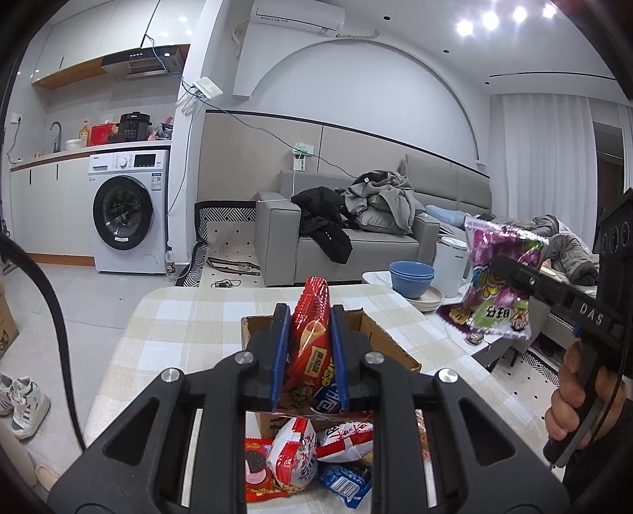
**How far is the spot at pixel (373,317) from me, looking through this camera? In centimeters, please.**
Somewhere near 58.2 centimeters.

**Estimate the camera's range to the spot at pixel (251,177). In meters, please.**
Its depth is about 2.030 meters.

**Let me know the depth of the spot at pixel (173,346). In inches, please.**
The depth is 15.5 inches.

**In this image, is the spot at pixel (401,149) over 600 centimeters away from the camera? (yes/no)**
No.

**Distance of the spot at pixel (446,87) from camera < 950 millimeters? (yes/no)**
No.

